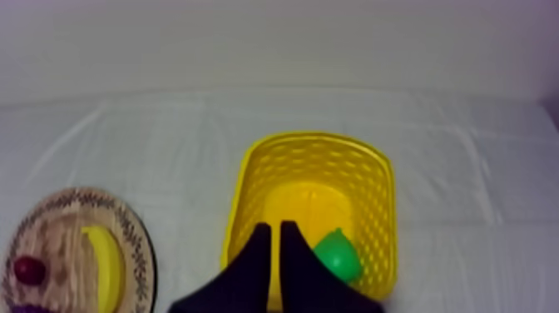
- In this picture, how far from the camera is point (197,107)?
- roughly 21.4in
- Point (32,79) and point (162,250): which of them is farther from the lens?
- point (32,79)
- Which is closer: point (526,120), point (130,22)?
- point (130,22)
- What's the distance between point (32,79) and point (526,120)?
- roughly 41.4in
